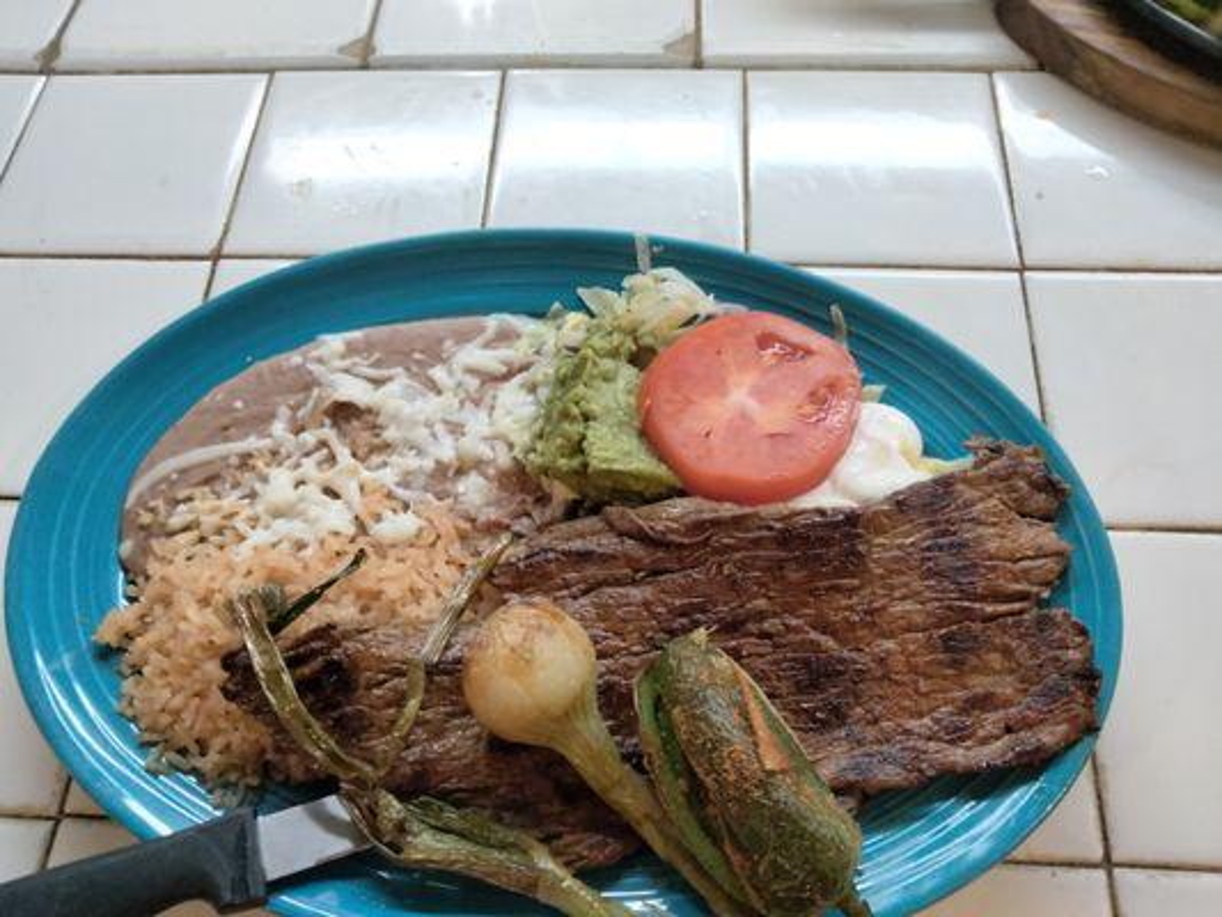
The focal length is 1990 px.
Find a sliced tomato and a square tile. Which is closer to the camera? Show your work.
Sliced tomato: at (750, 406), depth ≈ 64.0 cm
Square tile: at (365, 159), depth ≈ 81.9 cm
Compare the depths: 64.0 < 81.9
Answer: sliced tomato
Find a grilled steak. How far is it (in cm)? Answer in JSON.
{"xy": [778, 601], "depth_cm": 59.9}
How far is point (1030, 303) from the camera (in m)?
0.759
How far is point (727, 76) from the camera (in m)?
0.851
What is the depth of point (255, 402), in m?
0.666
